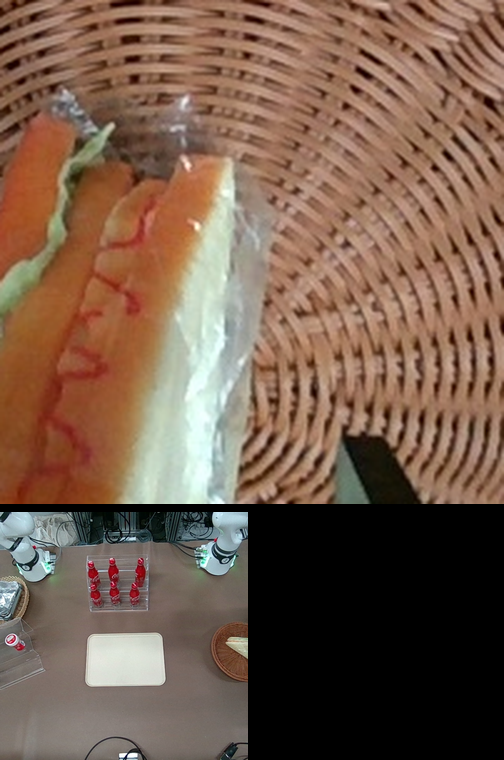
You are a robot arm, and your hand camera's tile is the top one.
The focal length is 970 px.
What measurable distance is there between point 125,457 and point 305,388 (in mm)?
114

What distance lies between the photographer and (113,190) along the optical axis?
0.218m

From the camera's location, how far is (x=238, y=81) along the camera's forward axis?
24.6cm

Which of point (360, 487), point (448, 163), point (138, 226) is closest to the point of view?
point (360, 487)

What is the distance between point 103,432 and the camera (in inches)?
6.32

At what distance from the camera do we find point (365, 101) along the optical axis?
251mm

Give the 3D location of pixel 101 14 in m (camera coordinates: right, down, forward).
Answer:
(-0.038, -0.060, 0.238)

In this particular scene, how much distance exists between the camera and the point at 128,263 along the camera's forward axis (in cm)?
19.5

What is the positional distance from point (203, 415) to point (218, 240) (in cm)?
3.7

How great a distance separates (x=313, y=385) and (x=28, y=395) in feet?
0.384

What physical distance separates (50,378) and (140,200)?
0.054m

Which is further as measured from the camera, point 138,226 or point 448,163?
point 448,163

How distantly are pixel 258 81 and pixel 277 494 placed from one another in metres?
0.115

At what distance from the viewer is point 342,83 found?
249 millimetres

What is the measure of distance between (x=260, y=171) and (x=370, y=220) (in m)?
0.031

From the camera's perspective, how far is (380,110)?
0.253 m

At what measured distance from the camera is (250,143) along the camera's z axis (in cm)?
25.0

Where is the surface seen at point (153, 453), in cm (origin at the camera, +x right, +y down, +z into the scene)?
(-1.7, 3.4, 16.7)

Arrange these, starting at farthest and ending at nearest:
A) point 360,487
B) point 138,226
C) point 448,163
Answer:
point 448,163, point 138,226, point 360,487

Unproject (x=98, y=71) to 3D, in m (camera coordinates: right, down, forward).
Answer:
(-0.039, -0.046, 0.240)

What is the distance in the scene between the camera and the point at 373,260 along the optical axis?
0.260 metres
